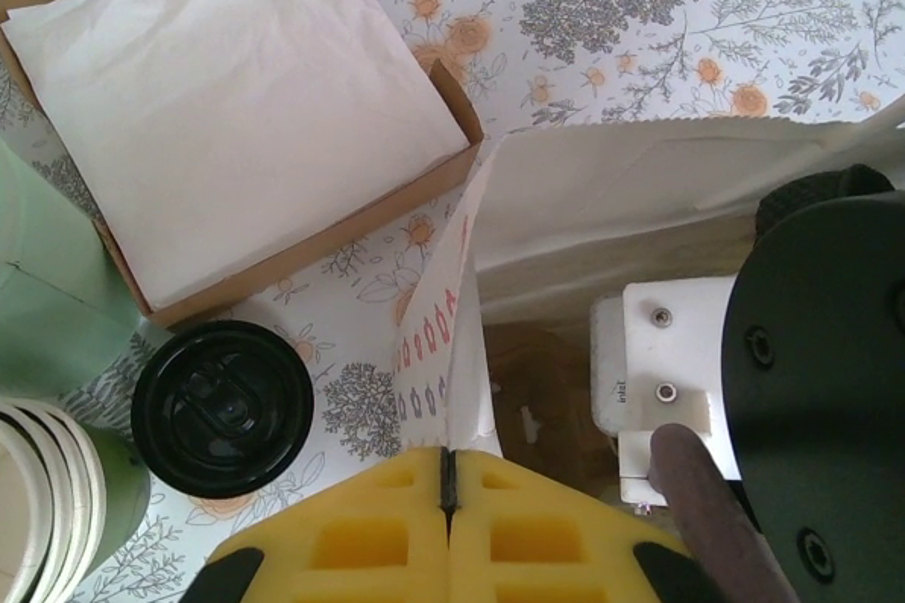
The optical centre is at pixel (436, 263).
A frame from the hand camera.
**Question:** Using the camera's axis convention (x right, y down, z forward), give the vector in centimetres that goes from the gripper's fingertips to the black lid.
**Answer:** (-11.8, 3.8, 22.8)

**Question:** What is the vector from the point where the gripper's fingertips close together to the pale green cup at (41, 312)? Camera axes: x right, y down, z forward. Unit: centimetres.
**Answer:** (-16.5, -1.4, 14.8)

